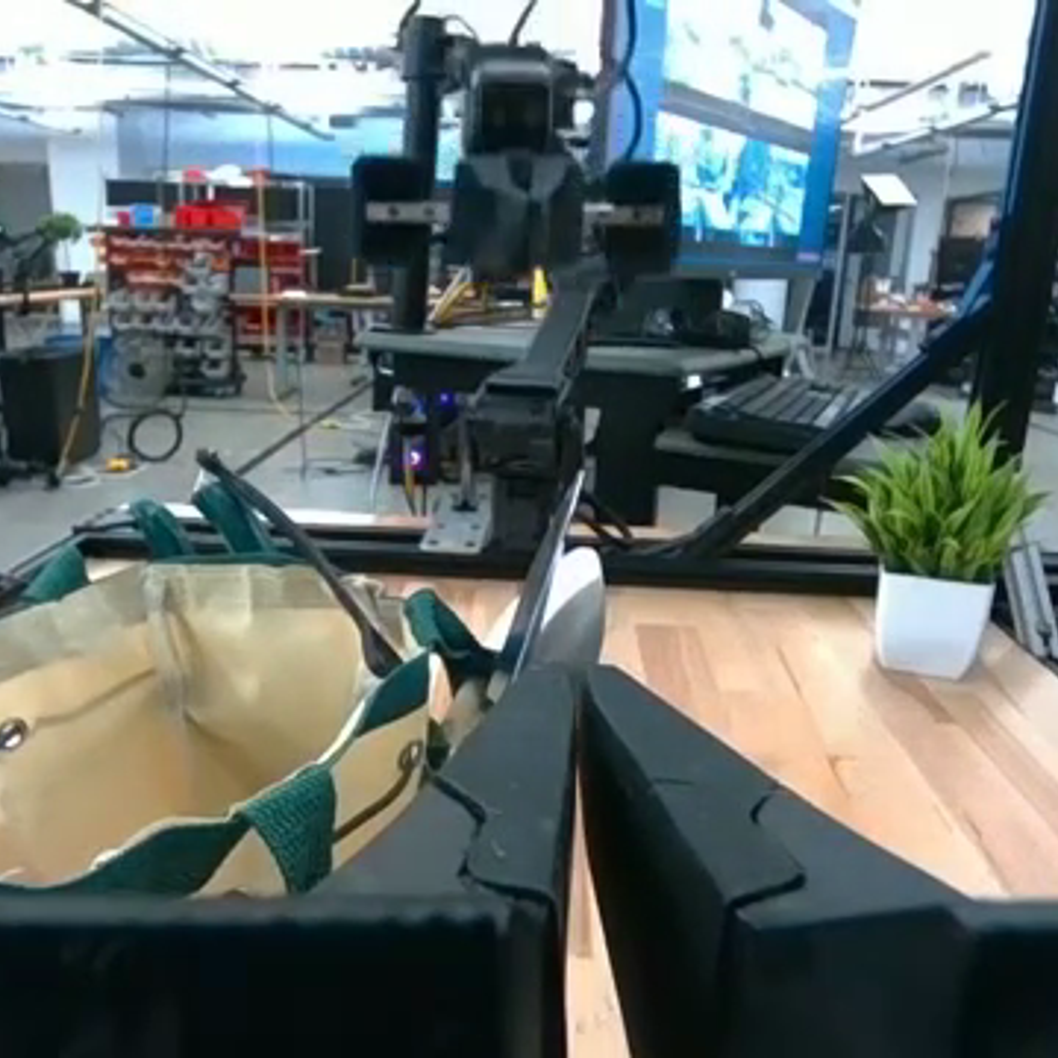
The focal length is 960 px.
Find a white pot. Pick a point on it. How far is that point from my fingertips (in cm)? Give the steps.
Where the fingertips would meet: pixel (578, 704), depth ≈ 11.0 cm
White pot: pixel (930, 615), depth ≈ 49.0 cm
Forward = object depth - fingertip depth = 49.0 - 11.0 = 38.0 cm
Right of the fingertips ≈ 21.7 cm
Down from the fingertips ≈ 2.1 cm
Distance = sqrt(forward^2 + right^2 + down^2) = sqrt(38.0^2 + 21.7^2 + 2.1^2) = 43.8 cm
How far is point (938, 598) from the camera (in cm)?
48.8
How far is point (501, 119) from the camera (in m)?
0.485
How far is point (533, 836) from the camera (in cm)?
6.7
